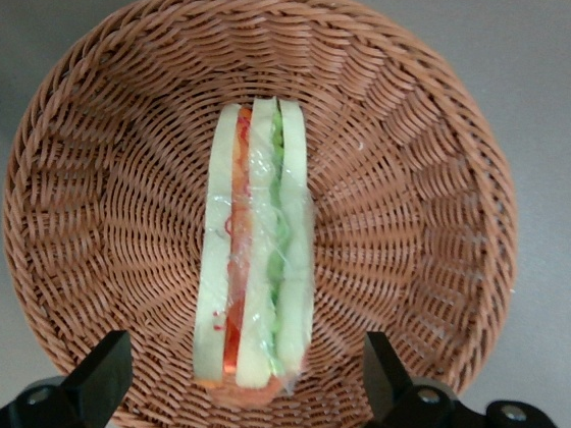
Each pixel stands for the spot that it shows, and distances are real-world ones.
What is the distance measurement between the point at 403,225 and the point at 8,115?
0.280 m

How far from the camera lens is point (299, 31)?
204 millimetres

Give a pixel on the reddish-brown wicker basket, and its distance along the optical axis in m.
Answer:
[410, 164], 0.239 m

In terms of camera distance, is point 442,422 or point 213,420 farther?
point 213,420

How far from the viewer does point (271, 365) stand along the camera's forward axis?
166 mm

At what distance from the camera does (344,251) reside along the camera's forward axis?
259mm

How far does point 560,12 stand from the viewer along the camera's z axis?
0.741 feet

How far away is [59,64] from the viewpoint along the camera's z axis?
208 millimetres

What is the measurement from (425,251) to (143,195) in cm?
18.9

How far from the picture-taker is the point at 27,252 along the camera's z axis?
242 mm

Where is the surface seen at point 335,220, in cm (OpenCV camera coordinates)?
(3.2, 0.4, 25.5)

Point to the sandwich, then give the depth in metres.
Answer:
(253, 285), 0.169 metres

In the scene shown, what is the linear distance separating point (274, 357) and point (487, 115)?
192 mm

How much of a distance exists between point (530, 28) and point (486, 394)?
9.69 inches

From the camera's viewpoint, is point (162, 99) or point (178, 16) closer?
point (178, 16)

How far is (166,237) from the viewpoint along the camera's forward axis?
0.885 ft

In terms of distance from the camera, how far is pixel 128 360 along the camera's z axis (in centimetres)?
14.8

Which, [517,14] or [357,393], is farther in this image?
[357,393]

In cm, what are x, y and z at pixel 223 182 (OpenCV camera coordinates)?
(-3.1, -1.6, 19.9)
